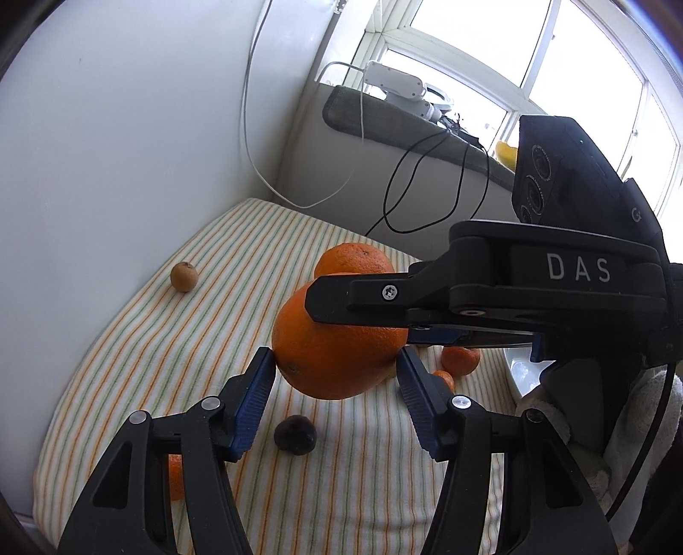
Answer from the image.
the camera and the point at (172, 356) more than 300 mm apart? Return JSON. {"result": false}
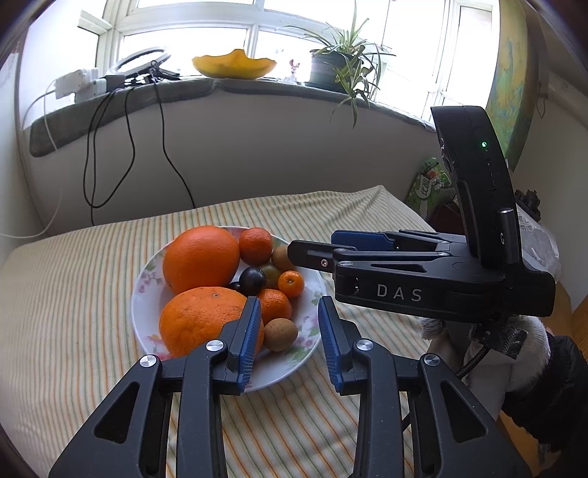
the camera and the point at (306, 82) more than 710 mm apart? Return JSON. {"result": false}
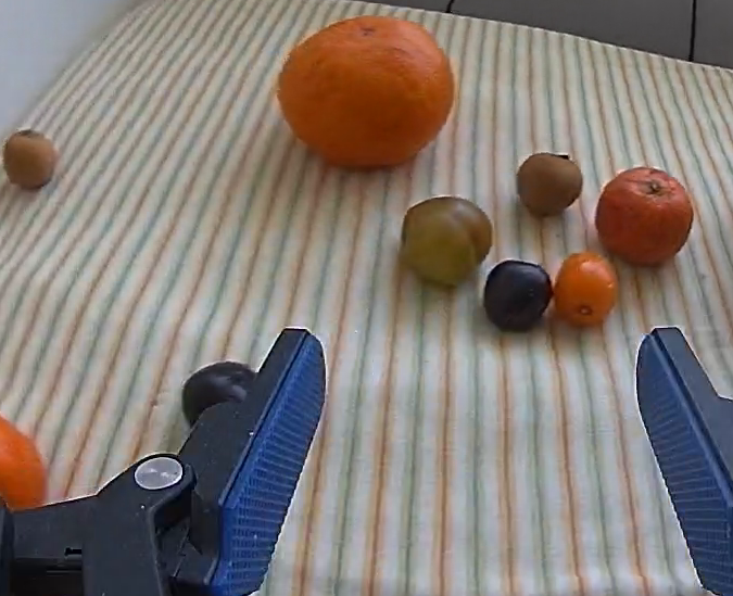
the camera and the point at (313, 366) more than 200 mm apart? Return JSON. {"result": false}
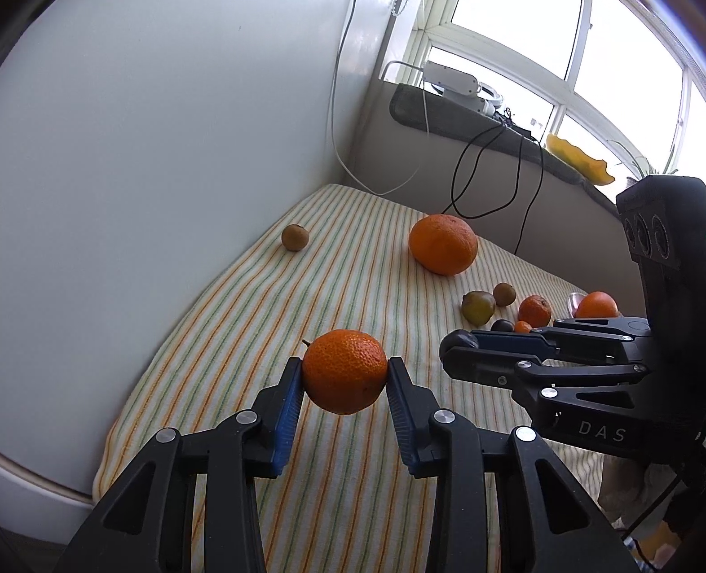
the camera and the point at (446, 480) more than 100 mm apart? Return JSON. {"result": false}
